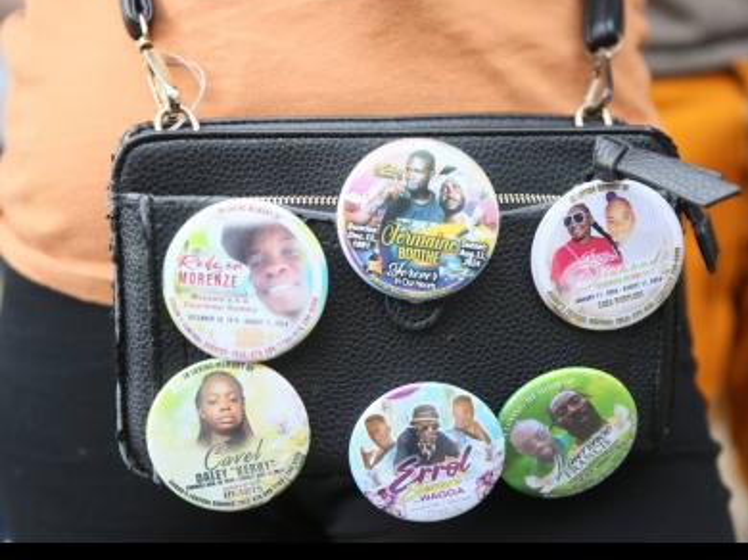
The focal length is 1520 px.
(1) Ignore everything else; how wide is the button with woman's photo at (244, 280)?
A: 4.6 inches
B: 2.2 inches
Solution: B
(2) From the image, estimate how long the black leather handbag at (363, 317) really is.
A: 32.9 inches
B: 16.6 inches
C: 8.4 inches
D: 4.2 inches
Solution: C
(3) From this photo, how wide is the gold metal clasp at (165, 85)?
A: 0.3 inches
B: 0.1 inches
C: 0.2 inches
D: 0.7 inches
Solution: D
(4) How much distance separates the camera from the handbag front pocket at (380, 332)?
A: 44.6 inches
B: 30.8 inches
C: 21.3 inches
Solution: C
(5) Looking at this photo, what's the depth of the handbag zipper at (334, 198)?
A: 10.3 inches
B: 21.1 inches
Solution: B
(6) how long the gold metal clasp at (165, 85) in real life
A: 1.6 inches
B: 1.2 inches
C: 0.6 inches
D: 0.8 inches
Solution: A
